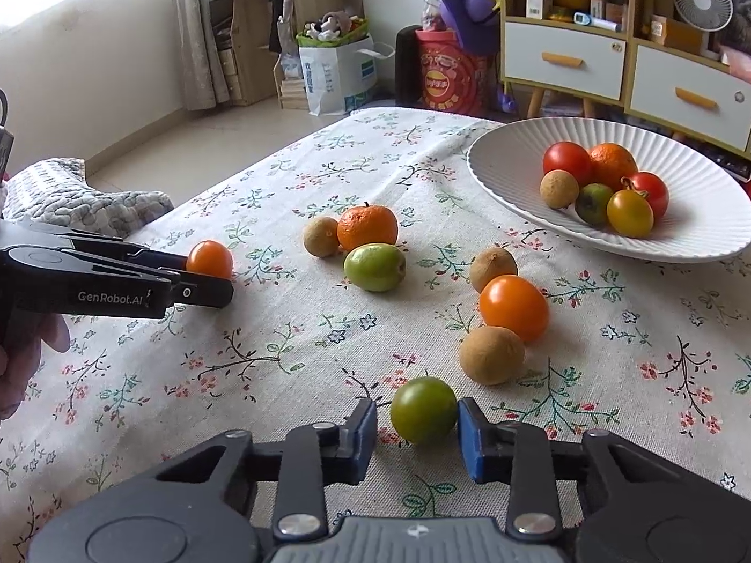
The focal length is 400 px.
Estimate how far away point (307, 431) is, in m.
0.092
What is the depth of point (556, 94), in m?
1.063
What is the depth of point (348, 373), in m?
0.189
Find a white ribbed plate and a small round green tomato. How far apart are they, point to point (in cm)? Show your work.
White ribbed plate: pixel (709, 220), depth ≈ 21.1 cm
Small round green tomato: pixel (424, 409), depth ≈ 14.9 cm
Difference across the image ≈ 22.0 cm
Depth difference = 21.1 - 14.9 = 6.2 cm
Straight-line distance = sqrt(difference across the image^2 + depth difference^2) = sqrt(22.0^2 + 6.2^2) = 22.9 cm
